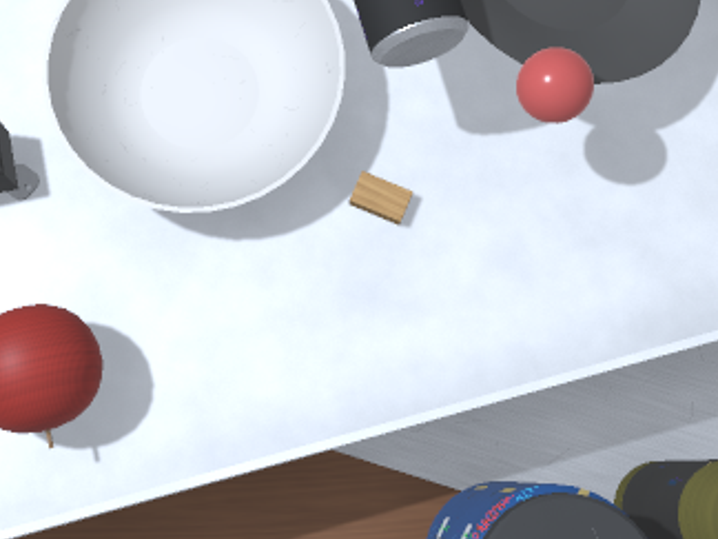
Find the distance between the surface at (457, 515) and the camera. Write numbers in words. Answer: Fifty-five centimetres.
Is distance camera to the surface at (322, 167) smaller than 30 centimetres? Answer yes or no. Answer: No.
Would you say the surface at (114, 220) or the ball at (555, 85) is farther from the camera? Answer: The surface at (114, 220).
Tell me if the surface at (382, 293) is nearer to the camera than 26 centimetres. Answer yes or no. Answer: No.
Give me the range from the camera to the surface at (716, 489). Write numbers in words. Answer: Fifty centimetres.
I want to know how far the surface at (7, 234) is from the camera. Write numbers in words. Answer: Sixty-three centimetres.
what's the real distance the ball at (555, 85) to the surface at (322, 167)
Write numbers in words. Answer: Sixteen centimetres.
